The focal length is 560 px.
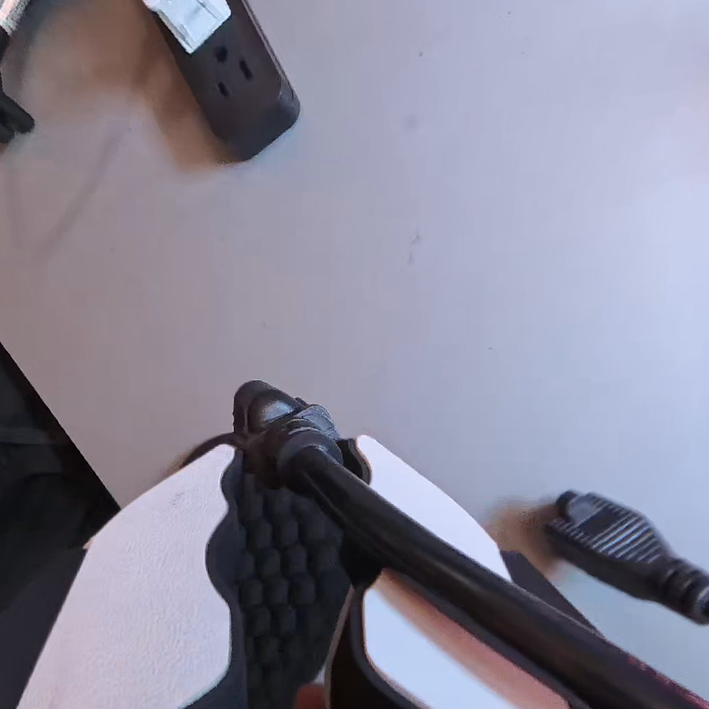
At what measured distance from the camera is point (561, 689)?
2.52 inches

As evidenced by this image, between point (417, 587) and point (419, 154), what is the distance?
0.763ft

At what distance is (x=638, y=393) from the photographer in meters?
0.25

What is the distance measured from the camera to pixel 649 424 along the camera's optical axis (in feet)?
0.81

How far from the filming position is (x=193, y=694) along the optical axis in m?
0.06

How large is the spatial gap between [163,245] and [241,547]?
6.75 inches

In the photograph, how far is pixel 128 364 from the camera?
0.33 meters

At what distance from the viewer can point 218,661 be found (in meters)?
0.06

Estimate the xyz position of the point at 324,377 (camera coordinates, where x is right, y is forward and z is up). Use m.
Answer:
(-0.017, 0.290, -0.014)

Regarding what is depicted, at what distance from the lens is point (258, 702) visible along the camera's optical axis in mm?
277

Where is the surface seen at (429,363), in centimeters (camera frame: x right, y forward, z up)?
(3.4, 27.4, -0.7)

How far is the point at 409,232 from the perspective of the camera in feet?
0.91

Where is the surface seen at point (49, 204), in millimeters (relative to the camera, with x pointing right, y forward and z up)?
(-184, 342, 86)

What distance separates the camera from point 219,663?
0.209 feet
